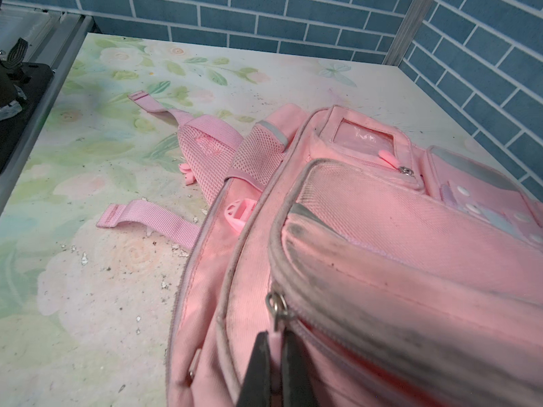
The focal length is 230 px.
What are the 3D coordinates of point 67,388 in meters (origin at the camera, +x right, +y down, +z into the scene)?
(-0.135, 0.114, 0.147)

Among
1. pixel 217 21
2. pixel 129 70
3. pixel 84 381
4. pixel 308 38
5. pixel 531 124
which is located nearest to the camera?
pixel 84 381

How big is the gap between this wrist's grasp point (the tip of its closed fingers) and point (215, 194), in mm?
148

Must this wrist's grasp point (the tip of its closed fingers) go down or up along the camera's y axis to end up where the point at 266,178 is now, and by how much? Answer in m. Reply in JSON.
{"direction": "up", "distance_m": 0.076}

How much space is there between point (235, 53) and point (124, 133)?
31.1cm

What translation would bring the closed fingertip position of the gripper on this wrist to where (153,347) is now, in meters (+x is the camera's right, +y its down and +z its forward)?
(-0.088, 0.047, 0.076)

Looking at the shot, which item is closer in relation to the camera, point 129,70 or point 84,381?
point 84,381

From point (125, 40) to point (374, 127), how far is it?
468 mm

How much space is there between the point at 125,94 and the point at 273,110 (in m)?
0.224

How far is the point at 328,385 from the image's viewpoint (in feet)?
0.283

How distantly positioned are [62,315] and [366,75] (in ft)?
2.162

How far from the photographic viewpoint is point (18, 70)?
0.299 metres

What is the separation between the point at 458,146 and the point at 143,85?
22.15 inches

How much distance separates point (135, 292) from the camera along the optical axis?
188mm

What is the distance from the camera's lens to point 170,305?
0.612ft

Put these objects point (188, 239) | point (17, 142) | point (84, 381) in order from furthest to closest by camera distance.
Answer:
point (17, 142)
point (188, 239)
point (84, 381)

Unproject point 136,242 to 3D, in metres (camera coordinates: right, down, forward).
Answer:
(-0.126, 0.035, 0.213)

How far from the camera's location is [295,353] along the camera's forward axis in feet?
0.252

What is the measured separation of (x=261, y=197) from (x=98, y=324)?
15.3 centimetres

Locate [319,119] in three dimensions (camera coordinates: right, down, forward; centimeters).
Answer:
(6.4, -10.4, 31.1)

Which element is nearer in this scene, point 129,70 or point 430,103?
point 129,70

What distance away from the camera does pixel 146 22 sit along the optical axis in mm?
491

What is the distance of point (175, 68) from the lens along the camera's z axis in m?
0.415

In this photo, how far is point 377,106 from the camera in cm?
47.5

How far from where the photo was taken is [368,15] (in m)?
0.587

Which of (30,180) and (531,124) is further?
(531,124)

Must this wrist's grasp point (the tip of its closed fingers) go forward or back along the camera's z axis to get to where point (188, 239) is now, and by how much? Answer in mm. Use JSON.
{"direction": "forward", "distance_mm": 127}
